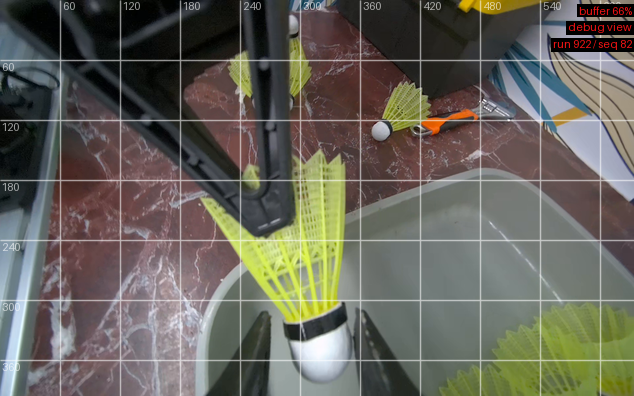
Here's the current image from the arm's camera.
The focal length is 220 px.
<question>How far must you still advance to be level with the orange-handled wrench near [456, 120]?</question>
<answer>approx. 11.9 inches</answer>
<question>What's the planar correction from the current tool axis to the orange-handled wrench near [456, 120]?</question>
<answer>right 8.9 inches, up 1.2 inches</answer>
